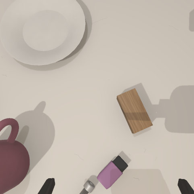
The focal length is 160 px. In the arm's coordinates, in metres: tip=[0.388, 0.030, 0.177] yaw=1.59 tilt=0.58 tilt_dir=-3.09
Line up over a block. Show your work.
Block: pixel (133, 111)
Where the gripper would land: (114, 157)
Offset right in the picture ≈ 0.029 m
Offset up in the picture ≈ 0.071 m
Picture right, in the arm's axes = (cos(yaw), sin(yaw)) = (cos(1.59), sin(1.59)) = (-0.019, 1.000)
Picture up, in the arm's axes = (-sin(yaw), cos(yaw)) = (-1.000, -0.019)
Move = offset right × picture right + offset up × picture up = 0.029 × (-0.019, 1.000) + 0.071 × (-1.000, -0.019) = (-0.072, 0.028) m
New position = tip + move = (0.388, 0.030) + (-0.072, 0.028) = (0.316, 0.058) m
Length of the move = √((-0.072)² + 0.028²) = 0.077 m
Lined up to begin with (within 0.02 m)? 0.077 ≥ 0.02, so no
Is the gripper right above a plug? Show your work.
Plug: pixel (112, 172)
Where the gripper would land: (114, 157)
Offset right in the picture ≈ -0.003 m
Offset up in the picture ≈ -0.019 m
Picture right, in the arm's axes = (cos(yaw), sin(yaw)) = (cos(1.59), sin(1.59)) = (-0.019, 1.000)
Picture up, in the arm's axes = (-sin(yaw), cos(yaw)) = (-1.000, -0.019)
Move = offset right × picture right + offset up × picture up = -0.003 × (-0.019, 1.000) + (-0.019) × (-1.000, -0.019) = (0.019, -0.003) m
New position = tip + move = (0.388, 0.030) + (0.019, -0.003) = (0.407, 0.027) m
Length of the move = √(0.019² + (-0.003)²) = 0.019 m
Lined up (within 0.02 m)? 0.019 < 0.02, so yes
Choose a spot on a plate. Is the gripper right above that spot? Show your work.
Plate: pixel (42, 30)
Where the gripper would land: (114, 157)
Offset right in the picture ≈ -0.138 m
Offset up in the picture ≈ 0.229 m
Picture right, in the arm's axes = (cos(yaw), sin(yaw)) = (cos(1.59), sin(1.59)) = (-0.019, 1.000)
Picture up, in the arm's axes = (-sin(yaw), cos(yaw)) = (-1.000, -0.019)
Move = offset right × picture right + offset up × picture up = -0.138 × (-0.019, 1.000) + 0.229 × (-1.000, -0.019) = (-0.226, -0.142) m
New position = tip + move = (0.388, 0.030) + (-0.226, -0.142) = (0.162, -0.112) m
Length of the move = √((-0.226)² + (-0.142)²) = 0.267 m
Lined up (within 0.02 m)? 0.267 ≥ 0.02, so no
